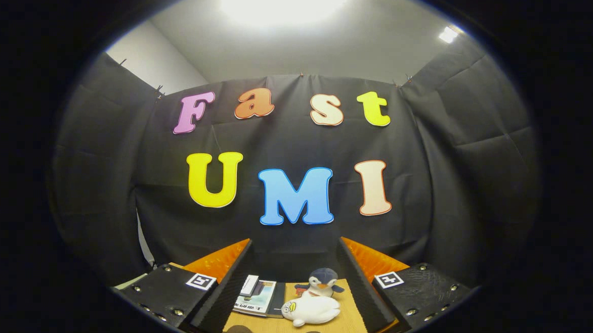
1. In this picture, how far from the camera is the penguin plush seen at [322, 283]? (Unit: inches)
The camera is 15.9 in from the penguin plush seen at [322, 283].
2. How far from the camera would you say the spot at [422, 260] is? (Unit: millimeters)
It's about 559 mm away.
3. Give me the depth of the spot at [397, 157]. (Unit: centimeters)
Close to 77.9 cm.
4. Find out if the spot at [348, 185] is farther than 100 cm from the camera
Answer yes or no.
No.
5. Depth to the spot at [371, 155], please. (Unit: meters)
0.805 m.
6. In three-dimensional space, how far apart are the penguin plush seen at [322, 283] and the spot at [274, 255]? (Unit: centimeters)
They're about 33.7 cm apart.
